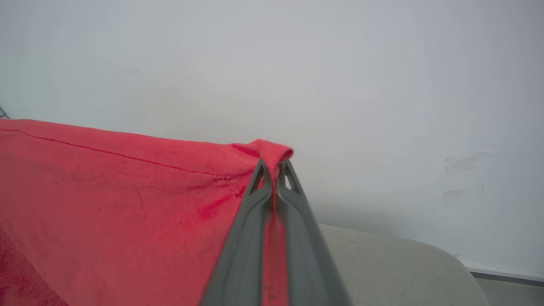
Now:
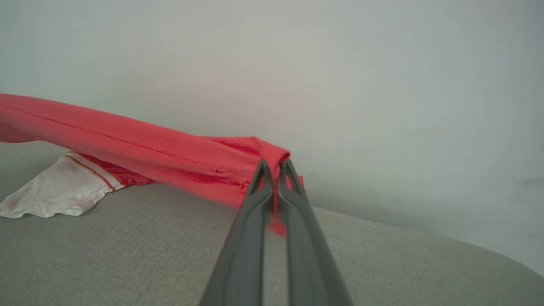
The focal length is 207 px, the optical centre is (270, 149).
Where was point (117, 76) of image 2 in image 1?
[160, 129]
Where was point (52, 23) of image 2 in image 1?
[114, 94]
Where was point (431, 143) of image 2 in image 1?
[380, 166]
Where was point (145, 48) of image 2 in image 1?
[184, 112]
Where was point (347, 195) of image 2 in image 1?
[330, 206]
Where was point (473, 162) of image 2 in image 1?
[412, 177]
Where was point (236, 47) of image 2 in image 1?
[247, 112]
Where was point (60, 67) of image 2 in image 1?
[115, 122]
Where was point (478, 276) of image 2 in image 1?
[413, 253]
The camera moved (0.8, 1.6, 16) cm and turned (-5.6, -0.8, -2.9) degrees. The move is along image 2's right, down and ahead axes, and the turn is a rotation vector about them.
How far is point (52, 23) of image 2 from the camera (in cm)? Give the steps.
In image 1: (114, 94)
Lens distortion: too large to triangulate
Depth: about 34.0 cm
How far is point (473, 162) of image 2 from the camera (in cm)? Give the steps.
In image 1: (412, 177)
Lens distortion: too large to triangulate
Depth: about 32.7 cm
